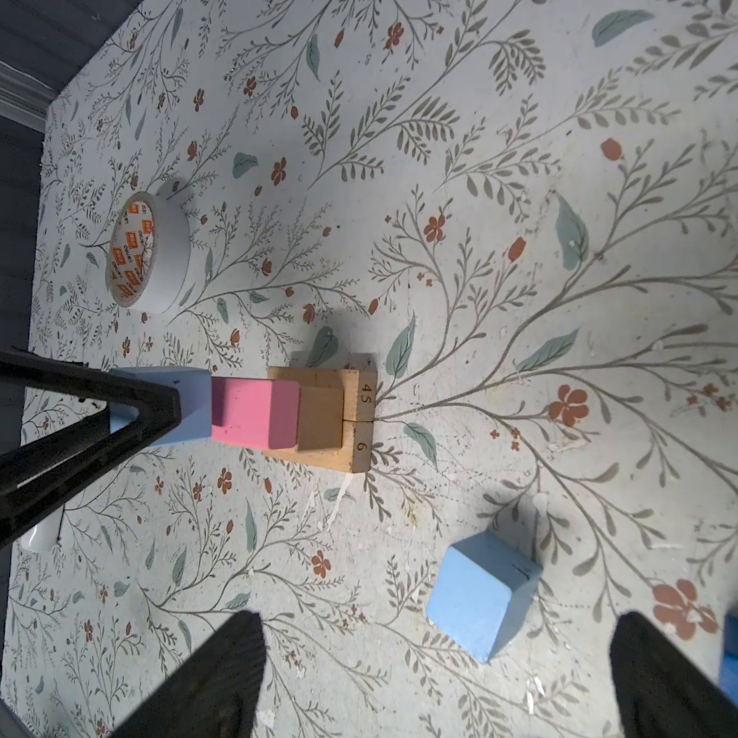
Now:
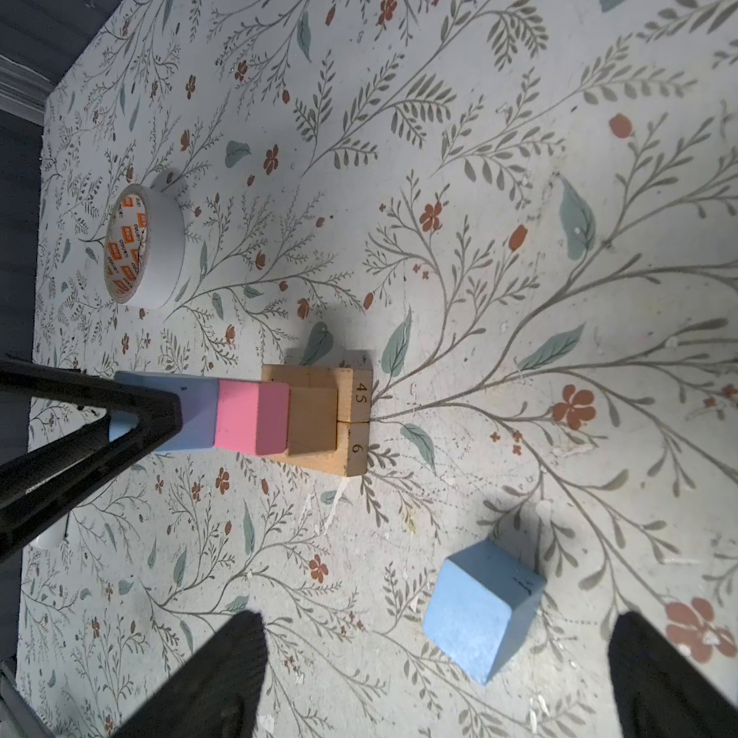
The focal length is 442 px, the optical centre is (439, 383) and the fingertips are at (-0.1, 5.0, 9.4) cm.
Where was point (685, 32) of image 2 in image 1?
[669, 67]
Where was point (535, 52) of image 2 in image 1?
[533, 80]
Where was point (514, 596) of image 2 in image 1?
[514, 580]
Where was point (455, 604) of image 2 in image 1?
[457, 590]
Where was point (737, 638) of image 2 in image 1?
[717, 615]
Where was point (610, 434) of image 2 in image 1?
[602, 430]
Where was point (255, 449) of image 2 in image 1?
[267, 442]
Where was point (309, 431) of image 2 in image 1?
[317, 428]
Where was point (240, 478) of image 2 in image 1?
[243, 477]
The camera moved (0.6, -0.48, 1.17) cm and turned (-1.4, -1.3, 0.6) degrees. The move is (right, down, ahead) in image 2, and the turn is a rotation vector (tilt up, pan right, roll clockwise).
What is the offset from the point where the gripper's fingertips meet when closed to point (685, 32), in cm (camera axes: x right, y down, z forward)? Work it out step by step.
Same point in image 1: (669, 67)
Lens distortion: small
With the camera's turn undone = (669, 67) rotated by (1.4, 1.3, -0.6) degrees = (683, 44)
Disparity in y = 44 − 32 = 12 px
Pixels from centre = 44 − 383 = -339 px
Depth = (focal length × move down − pixels from centre × move ahead) / disparity = (442 × (-0.48) − (-339) × 1.17) / 12 = (-212.16 − (-396.63)) / 12 = 184.47 / 12 = 15.4 cm
Right of the camera ≈ 8.6 cm
Down from the camera ≈ -11.5 cm
Offset = (right, down, depth) − fingertips = (8.6, -11.5, 15.4) − (-0.1, 5.0, 9.4) = (8.7, -16.5, 6.0) cm
Between the fingers? no
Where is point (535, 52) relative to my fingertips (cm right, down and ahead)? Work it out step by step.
Same point in image 1: (533, 80)
Lens distortion: small
With the camera's turn undone = (533, 80) rotated by (1.4, 1.3, -0.6) degrees = (542, 61)
Disparity in y = 61 − 52 = 9 px, too small to triangulate
Depth ≈ 18.1 cm
Right of the camera ≈ 4.0 cm
Down from the camera ≈ -12.7 cm
Offset = (right, down, depth) − fingertips = (4.0, -12.7, 18.1) − (-0.1, 5.0, 9.4) = (4.1, -17.7, 8.7) cm
Between the fingers? no
